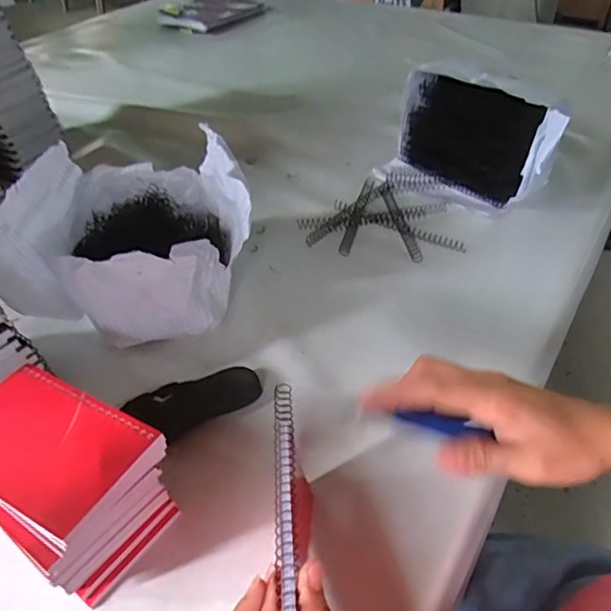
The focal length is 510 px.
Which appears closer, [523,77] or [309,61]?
[523,77]

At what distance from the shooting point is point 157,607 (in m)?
0.33

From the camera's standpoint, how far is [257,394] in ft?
1.46

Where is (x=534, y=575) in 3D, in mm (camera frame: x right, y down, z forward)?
(206, 242, 434)

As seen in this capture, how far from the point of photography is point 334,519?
36.2cm

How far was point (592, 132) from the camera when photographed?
75.0cm

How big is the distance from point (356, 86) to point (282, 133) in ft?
0.66

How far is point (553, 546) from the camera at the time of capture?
1.518 ft

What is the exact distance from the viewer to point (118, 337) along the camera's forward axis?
1.586 ft

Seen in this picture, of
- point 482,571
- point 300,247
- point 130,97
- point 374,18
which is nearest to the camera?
point 482,571

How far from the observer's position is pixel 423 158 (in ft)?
2.23

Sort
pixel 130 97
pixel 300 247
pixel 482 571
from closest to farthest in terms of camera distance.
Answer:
pixel 482 571
pixel 300 247
pixel 130 97

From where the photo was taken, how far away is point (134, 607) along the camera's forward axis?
0.33 metres

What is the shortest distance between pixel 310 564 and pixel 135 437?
0.14 m

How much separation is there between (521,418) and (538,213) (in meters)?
0.41

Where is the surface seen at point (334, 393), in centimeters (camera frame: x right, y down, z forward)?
(2.6, 7.7, 44.0)

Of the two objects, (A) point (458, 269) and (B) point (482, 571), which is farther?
(A) point (458, 269)

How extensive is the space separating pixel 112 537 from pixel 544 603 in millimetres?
357

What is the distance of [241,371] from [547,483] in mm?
265

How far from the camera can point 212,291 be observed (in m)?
0.50

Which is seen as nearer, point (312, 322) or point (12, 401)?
point (12, 401)

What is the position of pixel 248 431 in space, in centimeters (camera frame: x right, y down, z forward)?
(-4.7, 10.5, 41.9)

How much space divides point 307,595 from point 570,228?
51.8cm
